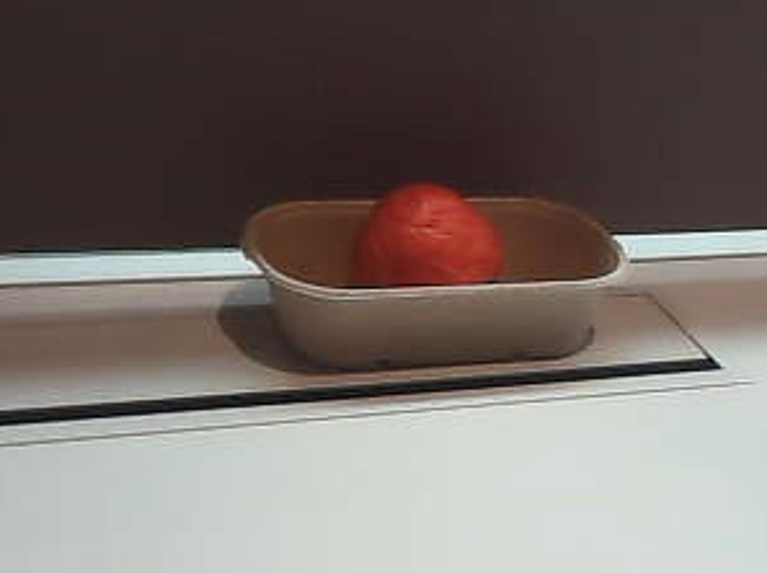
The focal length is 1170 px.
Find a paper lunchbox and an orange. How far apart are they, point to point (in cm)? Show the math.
Paper lunchbox: at (435, 316), depth ~ 55.3 cm
Orange: at (427, 236), depth ~ 55.0 cm
Difference in the image plane ~ 3.7 cm
Depth difference = 55.3 - 55.0 = 0.3 cm
Total distance = sqrt(difference in the image plane**2 + depth difference**2) = sqrt(3.7**2 + 0.3**2) = 3.7 cm
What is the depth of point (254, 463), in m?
0.492
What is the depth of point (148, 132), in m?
0.574
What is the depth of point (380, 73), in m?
0.594
